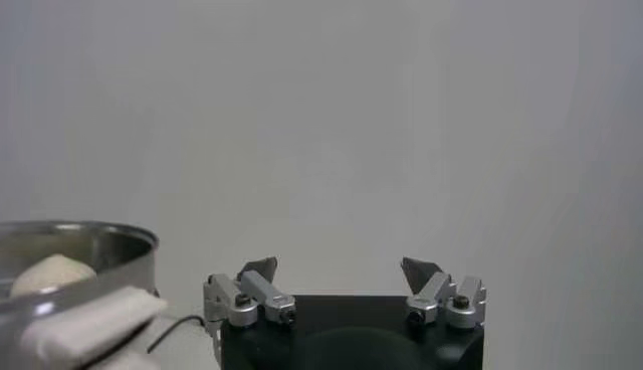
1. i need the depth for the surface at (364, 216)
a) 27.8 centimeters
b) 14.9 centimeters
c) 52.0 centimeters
c) 52.0 centimeters
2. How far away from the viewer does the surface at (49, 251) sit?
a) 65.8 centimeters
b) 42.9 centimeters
b) 42.9 centimeters
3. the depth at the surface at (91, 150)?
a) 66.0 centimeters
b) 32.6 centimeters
a) 66.0 centimeters
